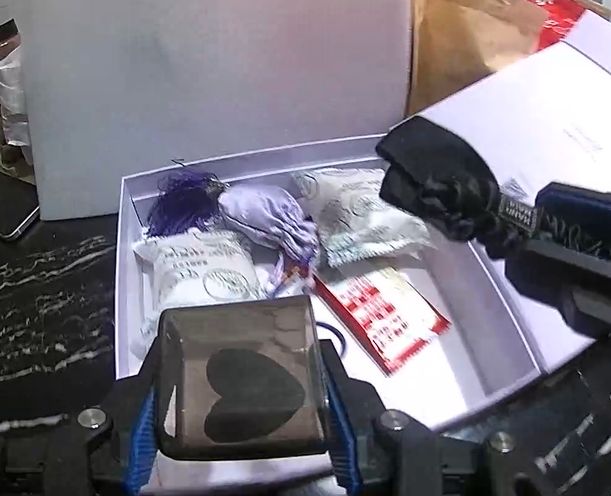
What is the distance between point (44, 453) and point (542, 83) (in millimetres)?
387

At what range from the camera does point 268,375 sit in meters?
0.090

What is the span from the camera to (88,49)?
246 millimetres

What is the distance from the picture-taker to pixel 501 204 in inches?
3.92

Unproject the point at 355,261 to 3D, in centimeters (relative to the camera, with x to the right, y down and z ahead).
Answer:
(3.7, 1.0, 27.8)

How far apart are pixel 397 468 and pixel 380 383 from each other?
0.172 m

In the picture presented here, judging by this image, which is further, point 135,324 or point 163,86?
point 163,86

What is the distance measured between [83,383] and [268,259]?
165 millimetres

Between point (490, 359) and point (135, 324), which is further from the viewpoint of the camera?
point (490, 359)

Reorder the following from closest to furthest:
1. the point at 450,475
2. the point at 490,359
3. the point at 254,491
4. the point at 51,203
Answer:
the point at 450,475 → the point at 254,491 → the point at 490,359 → the point at 51,203

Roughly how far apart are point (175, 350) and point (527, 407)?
25.2 cm

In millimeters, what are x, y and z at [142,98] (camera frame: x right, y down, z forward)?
(-130, -124, 271)

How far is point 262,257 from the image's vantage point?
28.9 cm

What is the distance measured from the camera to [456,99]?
296 millimetres

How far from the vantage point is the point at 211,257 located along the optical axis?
230 millimetres

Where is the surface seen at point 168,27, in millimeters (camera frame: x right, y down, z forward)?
(-101, -174, 245)

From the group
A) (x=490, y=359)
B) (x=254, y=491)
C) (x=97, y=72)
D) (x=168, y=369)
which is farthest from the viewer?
(x=97, y=72)

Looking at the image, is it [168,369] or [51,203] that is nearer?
[168,369]

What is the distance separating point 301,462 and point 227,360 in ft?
0.474

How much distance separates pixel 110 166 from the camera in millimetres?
294

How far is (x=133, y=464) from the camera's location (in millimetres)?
64

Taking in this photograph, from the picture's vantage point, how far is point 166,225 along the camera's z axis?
276mm

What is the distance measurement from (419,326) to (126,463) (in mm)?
220
